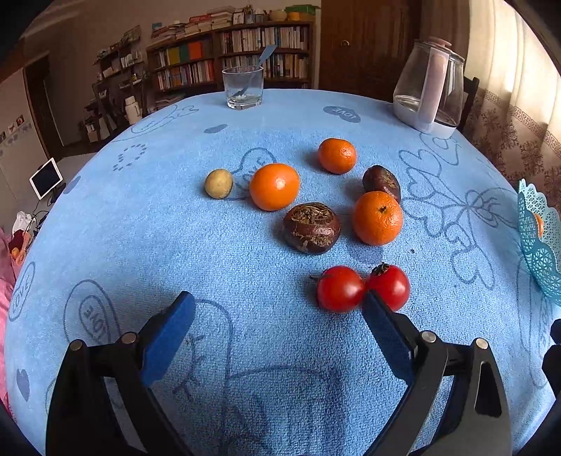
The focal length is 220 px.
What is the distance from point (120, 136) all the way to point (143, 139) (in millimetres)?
79

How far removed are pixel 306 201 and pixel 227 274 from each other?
9.0cm

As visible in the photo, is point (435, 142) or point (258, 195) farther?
point (435, 142)

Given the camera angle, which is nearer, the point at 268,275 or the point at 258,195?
the point at 268,275

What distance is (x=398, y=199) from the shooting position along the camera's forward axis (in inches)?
6.45

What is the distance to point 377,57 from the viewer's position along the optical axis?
4.041ft

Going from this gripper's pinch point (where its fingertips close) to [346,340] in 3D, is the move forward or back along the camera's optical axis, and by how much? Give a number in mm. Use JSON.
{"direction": "back", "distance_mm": 22}

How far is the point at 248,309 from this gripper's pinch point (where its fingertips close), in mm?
23

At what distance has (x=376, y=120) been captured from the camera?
1.028 ft

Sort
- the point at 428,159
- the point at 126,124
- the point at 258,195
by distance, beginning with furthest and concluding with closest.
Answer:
the point at 126,124, the point at 428,159, the point at 258,195

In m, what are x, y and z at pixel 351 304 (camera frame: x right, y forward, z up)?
(0.040, 0.109, -0.041)

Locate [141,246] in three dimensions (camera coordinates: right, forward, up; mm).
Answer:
(-110, 148, -12)

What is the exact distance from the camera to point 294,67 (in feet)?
4.51

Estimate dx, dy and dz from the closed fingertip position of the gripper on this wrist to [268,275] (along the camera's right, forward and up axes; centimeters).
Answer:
(-0.6, 0.6, 0.6)

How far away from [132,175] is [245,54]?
1827 mm

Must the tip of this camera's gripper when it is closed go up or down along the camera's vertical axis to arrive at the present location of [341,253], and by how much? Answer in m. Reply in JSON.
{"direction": "up", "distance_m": 0.019}

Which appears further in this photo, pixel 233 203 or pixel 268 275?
pixel 233 203

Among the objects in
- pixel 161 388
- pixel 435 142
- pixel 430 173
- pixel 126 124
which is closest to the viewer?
pixel 161 388

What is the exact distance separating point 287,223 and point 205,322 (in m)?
0.08

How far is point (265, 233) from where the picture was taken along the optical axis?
0.520 ft

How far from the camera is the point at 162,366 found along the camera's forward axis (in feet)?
0.21

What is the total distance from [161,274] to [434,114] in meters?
0.42

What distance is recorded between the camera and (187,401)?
3.19 inches

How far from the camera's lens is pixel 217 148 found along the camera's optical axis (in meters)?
0.23

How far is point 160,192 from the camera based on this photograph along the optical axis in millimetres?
187

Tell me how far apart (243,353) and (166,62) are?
8.154 ft

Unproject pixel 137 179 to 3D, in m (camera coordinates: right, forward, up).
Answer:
(-0.159, 0.201, 0.058)
